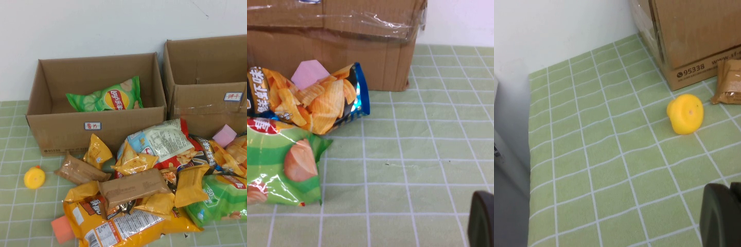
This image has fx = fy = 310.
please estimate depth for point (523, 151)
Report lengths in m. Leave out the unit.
0.779
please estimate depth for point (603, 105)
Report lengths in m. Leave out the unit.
0.496
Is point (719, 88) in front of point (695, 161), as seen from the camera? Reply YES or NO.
NO
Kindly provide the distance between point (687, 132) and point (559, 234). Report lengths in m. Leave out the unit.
0.197
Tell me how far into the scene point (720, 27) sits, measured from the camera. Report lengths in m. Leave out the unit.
0.406
